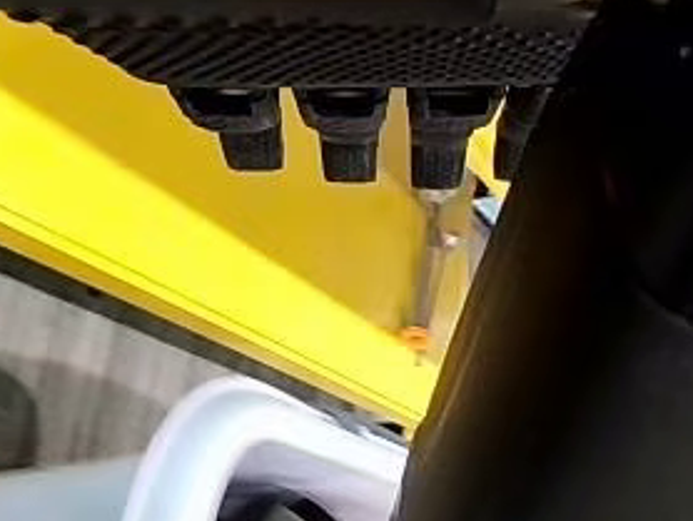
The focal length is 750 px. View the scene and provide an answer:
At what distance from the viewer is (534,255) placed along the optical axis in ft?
0.24

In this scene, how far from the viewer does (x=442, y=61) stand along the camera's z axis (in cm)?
8.5

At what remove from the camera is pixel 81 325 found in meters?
0.76

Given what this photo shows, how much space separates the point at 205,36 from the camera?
86 mm

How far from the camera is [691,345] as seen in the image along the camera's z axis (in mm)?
63

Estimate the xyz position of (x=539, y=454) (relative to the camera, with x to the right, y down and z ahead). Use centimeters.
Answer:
(1.9, 1.9, 7.5)

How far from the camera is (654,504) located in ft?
0.23

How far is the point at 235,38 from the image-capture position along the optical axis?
86mm

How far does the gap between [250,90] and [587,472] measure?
0.07m

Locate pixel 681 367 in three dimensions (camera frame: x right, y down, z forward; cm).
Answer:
(2.9, 0.9, 6.4)

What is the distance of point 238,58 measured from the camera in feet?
0.30

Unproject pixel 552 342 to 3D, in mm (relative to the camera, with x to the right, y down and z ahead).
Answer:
(20, 8, 71)

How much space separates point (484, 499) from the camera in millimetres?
80
